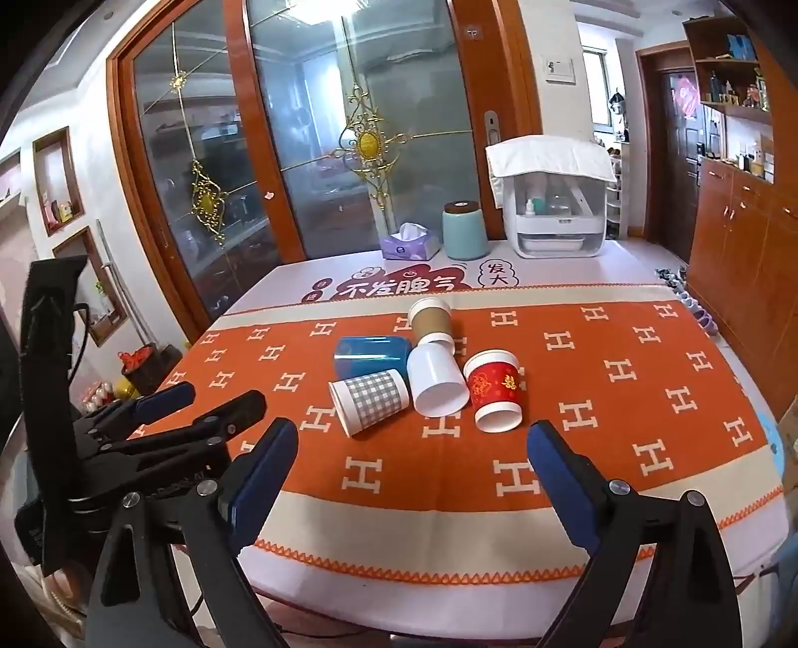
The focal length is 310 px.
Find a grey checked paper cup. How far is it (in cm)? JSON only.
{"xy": [364, 401], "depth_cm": 35.0}
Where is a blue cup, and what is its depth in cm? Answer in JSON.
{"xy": [358, 356], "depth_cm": 42.0}
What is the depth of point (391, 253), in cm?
81.4
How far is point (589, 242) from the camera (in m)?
0.652
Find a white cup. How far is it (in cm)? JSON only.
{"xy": [439, 390], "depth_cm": 35.6}
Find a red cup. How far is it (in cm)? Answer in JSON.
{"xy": [492, 372], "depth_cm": 34.2}
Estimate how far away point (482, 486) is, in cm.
29.5
